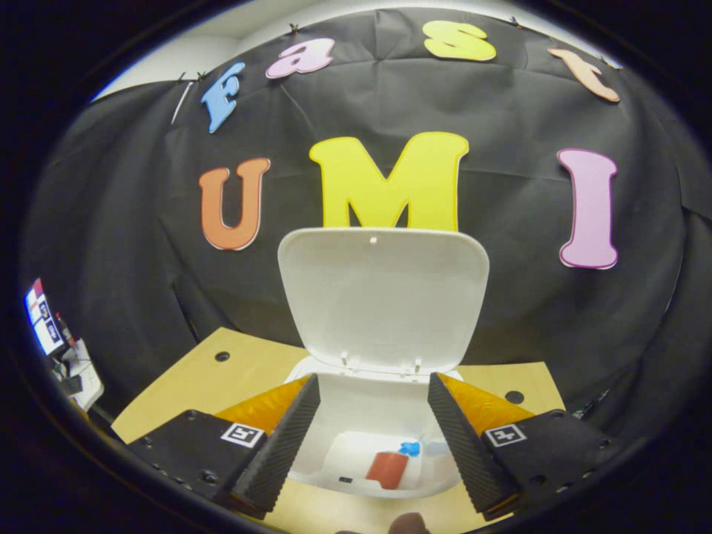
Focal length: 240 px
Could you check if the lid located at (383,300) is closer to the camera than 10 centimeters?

No.

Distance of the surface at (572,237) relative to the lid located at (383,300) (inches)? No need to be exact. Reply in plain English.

Measured in 3D, the distance from the lid located at (383,300) to the surface at (572,237) is 18 inches.

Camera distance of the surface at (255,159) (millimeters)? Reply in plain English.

The surface at (255,159) has a depth from the camera of 554 millimeters.

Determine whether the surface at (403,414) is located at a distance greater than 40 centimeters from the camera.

No.

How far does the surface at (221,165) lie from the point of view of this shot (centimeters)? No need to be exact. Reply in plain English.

The z-distance from the camera to the surface at (221,165) is 60 centimeters.

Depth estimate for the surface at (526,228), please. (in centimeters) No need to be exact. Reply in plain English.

The estimated depth of the surface at (526,228) from the camera is 40 centimeters.

